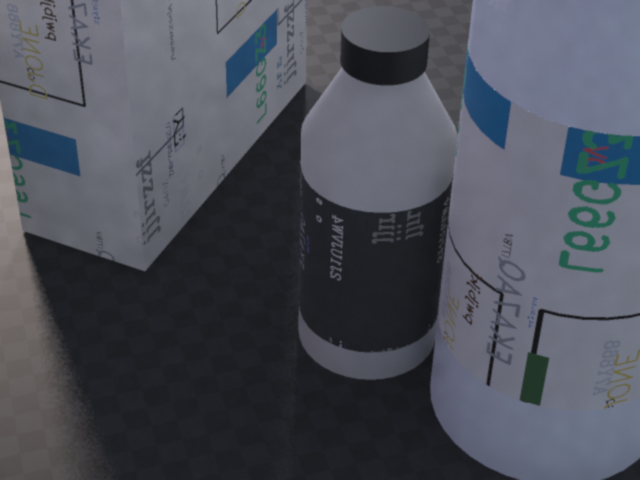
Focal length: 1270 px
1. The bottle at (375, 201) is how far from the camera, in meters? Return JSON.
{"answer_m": 0.439}
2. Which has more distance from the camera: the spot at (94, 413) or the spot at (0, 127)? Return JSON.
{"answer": "spot at (0, 127)"}
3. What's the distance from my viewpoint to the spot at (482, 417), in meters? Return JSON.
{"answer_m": 0.452}
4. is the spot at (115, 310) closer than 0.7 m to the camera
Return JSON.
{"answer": true}
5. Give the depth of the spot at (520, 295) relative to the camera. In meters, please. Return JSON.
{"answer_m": 0.408}
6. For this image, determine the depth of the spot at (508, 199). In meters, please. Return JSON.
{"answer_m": 0.389}
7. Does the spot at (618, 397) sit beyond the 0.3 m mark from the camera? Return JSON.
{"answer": true}
